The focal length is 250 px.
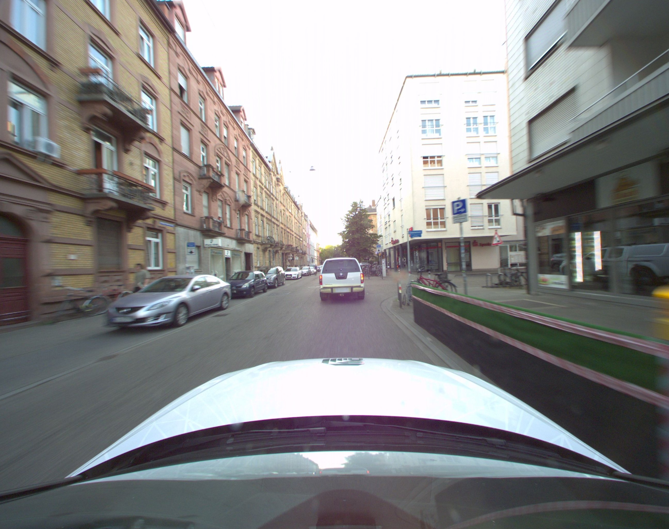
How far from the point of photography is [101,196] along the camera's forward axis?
30.5 feet

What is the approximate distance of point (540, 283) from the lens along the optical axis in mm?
8743

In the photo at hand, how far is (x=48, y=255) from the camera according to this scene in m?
8.07

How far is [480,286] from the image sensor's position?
12798 mm

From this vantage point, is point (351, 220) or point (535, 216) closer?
point (535, 216)

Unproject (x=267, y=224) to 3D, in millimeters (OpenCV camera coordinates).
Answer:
(-9852, -5198, 34488)

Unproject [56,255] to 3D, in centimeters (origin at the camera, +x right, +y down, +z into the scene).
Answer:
(-941, -23, 834)

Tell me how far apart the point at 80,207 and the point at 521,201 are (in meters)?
16.3

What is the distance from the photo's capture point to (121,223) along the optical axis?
432 inches

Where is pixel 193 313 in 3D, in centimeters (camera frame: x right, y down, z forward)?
(-455, 155, 784)

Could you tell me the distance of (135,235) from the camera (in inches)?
457

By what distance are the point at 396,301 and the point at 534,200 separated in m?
5.74

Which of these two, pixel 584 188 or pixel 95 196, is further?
pixel 95 196

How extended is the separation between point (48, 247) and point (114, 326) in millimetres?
4326

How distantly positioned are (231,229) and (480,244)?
77.8 ft

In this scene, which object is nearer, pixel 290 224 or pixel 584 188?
pixel 584 188

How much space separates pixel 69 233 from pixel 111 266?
2.11 meters

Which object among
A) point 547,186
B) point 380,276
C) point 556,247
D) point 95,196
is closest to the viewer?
point 547,186

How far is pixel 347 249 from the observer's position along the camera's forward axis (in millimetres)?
45968

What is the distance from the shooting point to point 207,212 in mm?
18612

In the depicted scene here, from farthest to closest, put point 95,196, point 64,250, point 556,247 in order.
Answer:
point 556,247, point 95,196, point 64,250

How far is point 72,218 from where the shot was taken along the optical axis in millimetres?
8888

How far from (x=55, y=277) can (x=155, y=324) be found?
5034mm
